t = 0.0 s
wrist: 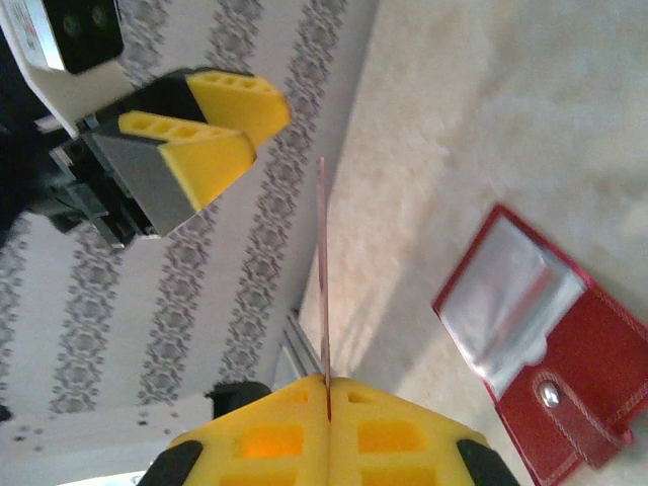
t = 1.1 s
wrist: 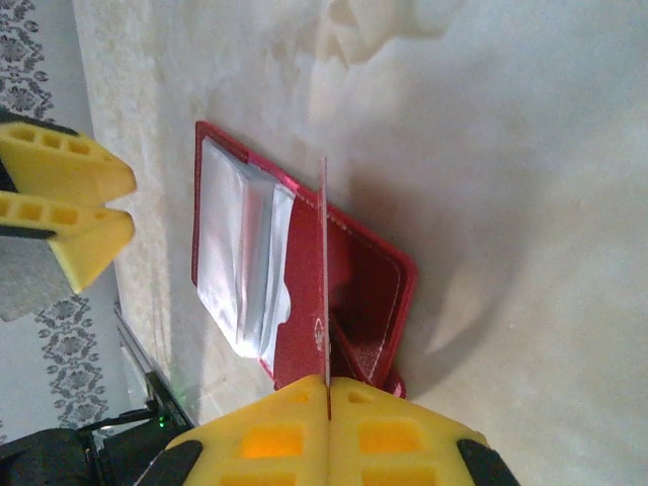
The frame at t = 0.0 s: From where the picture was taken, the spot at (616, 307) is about 7.9 inches away.
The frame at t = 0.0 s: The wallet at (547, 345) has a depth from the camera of 9.1 inches.
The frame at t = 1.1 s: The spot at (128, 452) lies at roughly 13.7 inches from the camera.
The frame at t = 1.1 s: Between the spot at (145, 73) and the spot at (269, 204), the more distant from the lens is the spot at (145, 73).
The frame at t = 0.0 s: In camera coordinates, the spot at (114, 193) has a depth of 8.2 inches.
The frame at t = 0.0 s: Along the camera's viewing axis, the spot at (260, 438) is 2.8 inches out.
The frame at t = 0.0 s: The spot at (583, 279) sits 8.7 inches from the camera.
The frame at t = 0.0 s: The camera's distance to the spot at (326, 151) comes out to 28.3 inches.
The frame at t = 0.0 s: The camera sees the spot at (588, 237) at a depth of 8.9 inches.
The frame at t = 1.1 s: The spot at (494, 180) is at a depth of 3.6 inches.
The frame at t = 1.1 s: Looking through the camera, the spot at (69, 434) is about 13.5 inches away.
